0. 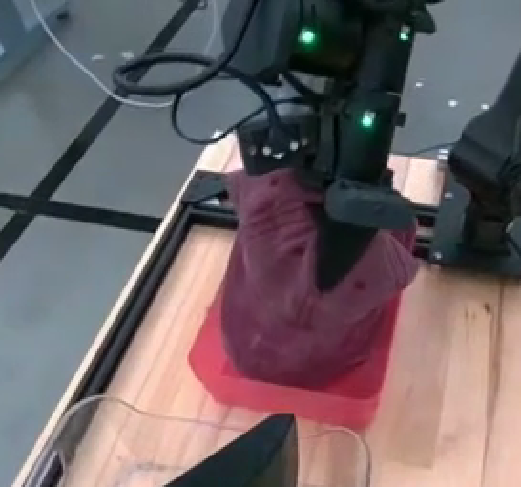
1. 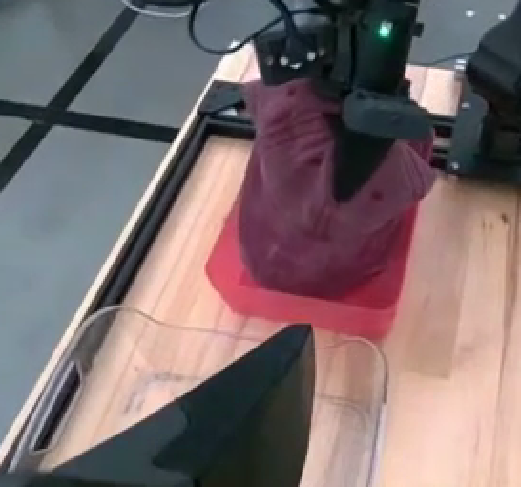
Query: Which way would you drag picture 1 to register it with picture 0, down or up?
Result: Down
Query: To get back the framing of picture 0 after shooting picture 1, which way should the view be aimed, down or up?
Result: Up
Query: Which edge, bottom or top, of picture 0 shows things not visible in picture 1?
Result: Top
